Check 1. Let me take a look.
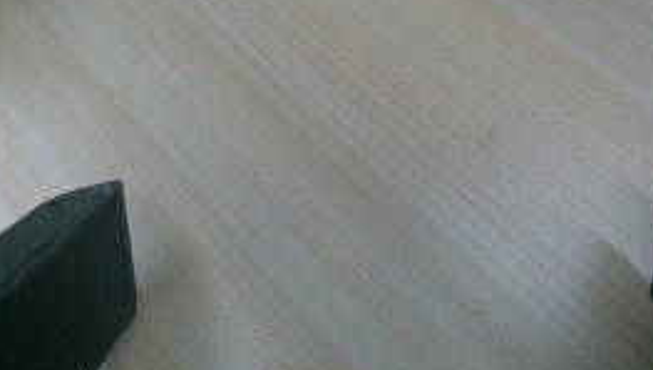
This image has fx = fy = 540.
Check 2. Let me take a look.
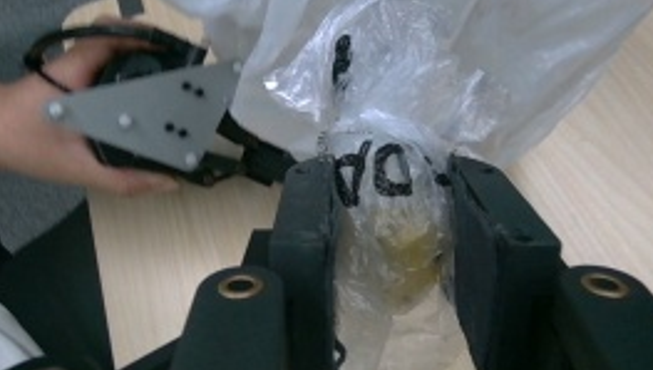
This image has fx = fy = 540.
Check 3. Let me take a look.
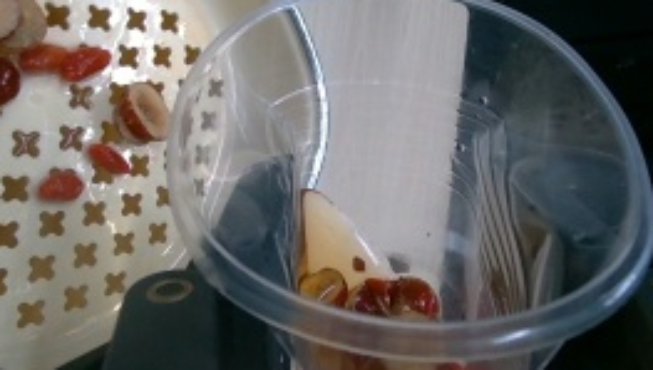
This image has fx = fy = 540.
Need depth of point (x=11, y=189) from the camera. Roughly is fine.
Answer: About 13 centimetres.
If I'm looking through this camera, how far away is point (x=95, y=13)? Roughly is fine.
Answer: About 15 centimetres.
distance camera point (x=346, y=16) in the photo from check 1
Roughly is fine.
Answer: About 13 centimetres.
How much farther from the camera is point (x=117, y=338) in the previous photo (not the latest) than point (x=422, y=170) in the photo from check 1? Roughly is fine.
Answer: 25 centimetres.
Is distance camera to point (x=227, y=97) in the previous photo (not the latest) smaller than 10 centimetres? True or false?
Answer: False.
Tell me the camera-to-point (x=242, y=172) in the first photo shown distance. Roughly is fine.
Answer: About 11 centimetres.
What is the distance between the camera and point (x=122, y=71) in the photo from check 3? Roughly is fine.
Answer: About 15 centimetres.
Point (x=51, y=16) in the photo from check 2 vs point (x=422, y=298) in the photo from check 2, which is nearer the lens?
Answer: Point (x=422, y=298) in the photo from check 2.
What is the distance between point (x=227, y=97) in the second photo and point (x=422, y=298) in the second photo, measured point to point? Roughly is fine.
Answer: About 19 centimetres.
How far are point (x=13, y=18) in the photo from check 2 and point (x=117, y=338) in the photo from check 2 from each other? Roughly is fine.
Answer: About 132 centimetres.
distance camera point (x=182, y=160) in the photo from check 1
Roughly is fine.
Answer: About 11 centimetres.
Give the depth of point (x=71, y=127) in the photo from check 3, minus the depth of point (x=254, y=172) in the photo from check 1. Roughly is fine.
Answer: 3 centimetres.
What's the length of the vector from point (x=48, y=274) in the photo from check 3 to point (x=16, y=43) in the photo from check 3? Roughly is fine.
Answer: About 6 centimetres.
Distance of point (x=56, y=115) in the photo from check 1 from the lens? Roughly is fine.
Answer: About 12 centimetres.
